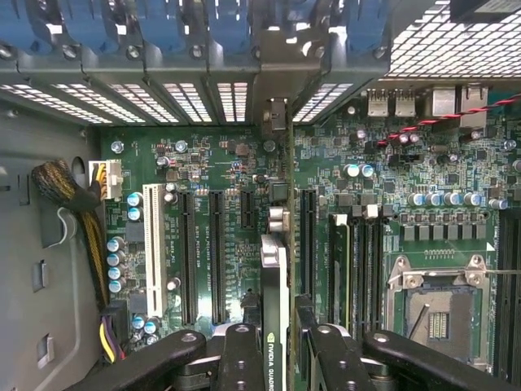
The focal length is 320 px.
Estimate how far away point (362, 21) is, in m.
0.094
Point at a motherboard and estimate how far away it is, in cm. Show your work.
Location: (399, 216)
Edge pixels: (107, 236), (514, 241)
Size in pixels = √((514 - 107)² + (241 - 236)²) = 407 px
Actual size ≈ 28.4 cm
Distance = focal length × actual size / size in pixels = 320 × 28.4 / 407 = 22.3 cm
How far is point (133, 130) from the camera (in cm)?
21.1
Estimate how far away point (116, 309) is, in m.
0.205
